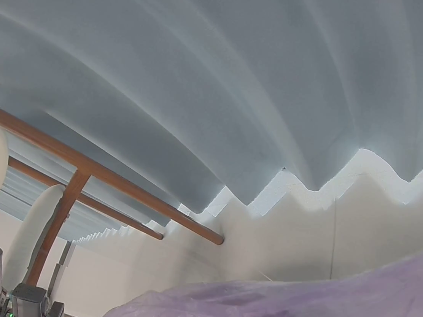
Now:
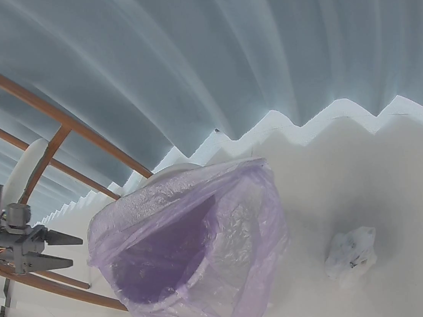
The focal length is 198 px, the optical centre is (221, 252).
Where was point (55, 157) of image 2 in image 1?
[85, 192]
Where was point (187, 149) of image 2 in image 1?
[245, 194]
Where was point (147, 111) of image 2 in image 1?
[191, 146]
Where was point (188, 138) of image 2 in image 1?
[247, 180]
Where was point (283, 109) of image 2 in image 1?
[382, 150]
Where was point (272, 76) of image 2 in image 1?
[379, 104]
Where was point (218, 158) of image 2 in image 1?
[284, 207]
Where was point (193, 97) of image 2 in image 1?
[256, 126]
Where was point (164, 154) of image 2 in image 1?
[213, 195]
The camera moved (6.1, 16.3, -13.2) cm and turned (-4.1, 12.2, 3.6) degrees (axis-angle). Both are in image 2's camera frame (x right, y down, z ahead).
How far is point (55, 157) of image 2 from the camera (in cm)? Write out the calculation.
Same point in image 1: (85, 192)
Lens distortion: too large to triangulate
Estimated depth ~ 59.2 cm
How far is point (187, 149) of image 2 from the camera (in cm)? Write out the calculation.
Same point in image 1: (245, 194)
Lens distortion: too large to triangulate
Estimated depth ~ 62.4 cm
